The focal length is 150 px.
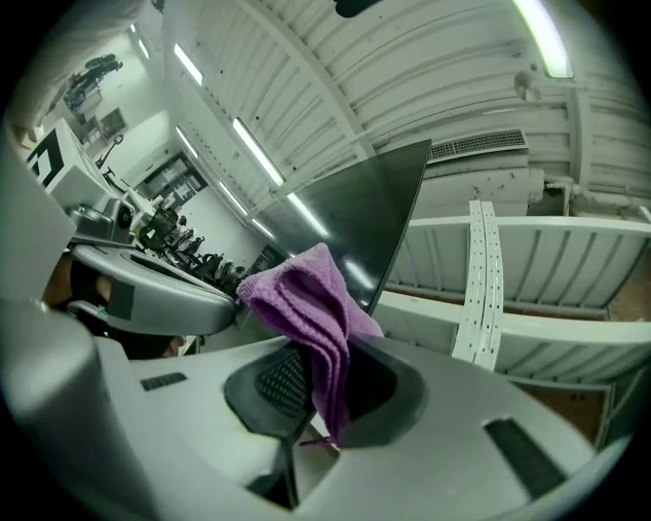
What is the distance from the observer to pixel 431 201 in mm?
1143

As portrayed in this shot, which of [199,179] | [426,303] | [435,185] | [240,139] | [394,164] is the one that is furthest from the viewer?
[199,179]

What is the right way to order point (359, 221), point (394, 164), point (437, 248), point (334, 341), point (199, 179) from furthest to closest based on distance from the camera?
1. point (199, 179)
2. point (437, 248)
3. point (394, 164)
4. point (359, 221)
5. point (334, 341)

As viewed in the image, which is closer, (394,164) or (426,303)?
(394,164)

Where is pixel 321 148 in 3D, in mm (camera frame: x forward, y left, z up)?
(1706, 50, 1416)

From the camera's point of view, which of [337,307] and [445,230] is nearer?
[337,307]

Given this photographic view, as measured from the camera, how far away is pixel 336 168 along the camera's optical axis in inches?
72.14

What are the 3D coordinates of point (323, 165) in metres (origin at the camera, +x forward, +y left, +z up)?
(1.906, 0.024, 1.281)

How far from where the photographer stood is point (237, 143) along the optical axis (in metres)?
2.17

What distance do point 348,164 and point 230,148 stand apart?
2.92 metres

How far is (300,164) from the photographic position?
83.46 inches

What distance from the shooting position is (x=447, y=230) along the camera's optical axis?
608mm

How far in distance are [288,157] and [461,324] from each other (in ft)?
8.85

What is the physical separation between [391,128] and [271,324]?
1737 millimetres

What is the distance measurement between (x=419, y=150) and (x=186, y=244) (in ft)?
17.12

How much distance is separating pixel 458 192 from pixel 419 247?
69.9 cm

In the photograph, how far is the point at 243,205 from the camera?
4.11 m

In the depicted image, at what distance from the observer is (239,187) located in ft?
12.94

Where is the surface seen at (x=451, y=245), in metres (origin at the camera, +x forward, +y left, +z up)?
(0.652, -0.634, 0.076)

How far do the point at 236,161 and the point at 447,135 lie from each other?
3.98 meters

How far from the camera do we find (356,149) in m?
1.28

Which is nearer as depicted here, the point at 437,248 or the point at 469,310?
the point at 469,310

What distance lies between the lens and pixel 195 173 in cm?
426.4
